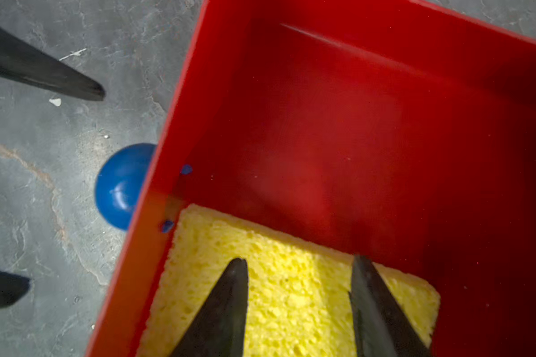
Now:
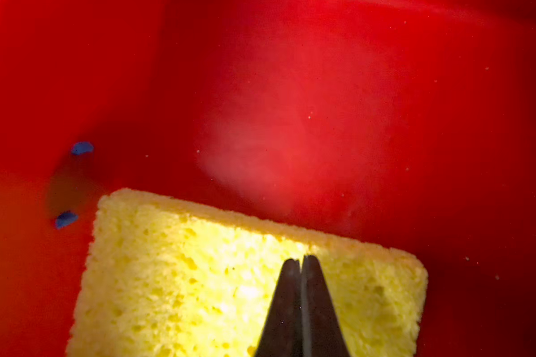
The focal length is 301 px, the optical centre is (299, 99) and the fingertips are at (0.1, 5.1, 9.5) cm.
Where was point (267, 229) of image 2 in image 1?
[314, 249]
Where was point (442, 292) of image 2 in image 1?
[450, 312]
